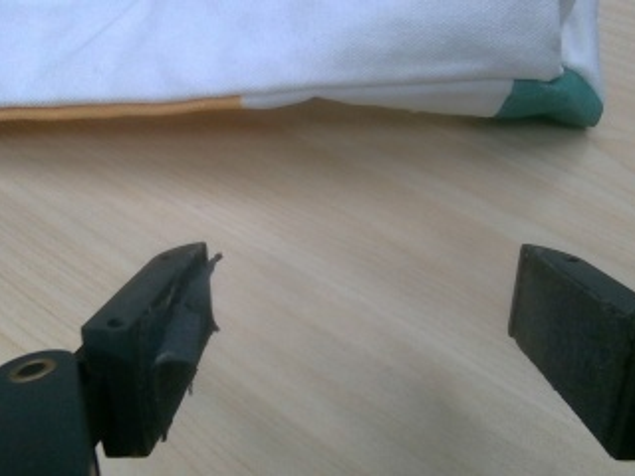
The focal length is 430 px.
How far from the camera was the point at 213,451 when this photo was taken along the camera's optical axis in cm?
14.2

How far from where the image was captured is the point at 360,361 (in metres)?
0.153

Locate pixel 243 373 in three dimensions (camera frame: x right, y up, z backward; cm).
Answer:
(-2.6, -4.8, -15.3)

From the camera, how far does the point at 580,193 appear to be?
182 mm

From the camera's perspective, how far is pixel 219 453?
0.142 metres

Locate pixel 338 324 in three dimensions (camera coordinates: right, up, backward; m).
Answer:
(0.008, -0.032, -0.160)

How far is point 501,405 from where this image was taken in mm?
145

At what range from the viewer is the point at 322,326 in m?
0.160

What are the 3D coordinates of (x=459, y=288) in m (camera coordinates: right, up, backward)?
(0.054, -0.019, -0.165)

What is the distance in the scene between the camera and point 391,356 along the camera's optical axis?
15.4cm

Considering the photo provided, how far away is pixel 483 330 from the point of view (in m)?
0.157

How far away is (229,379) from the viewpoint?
0.154 m
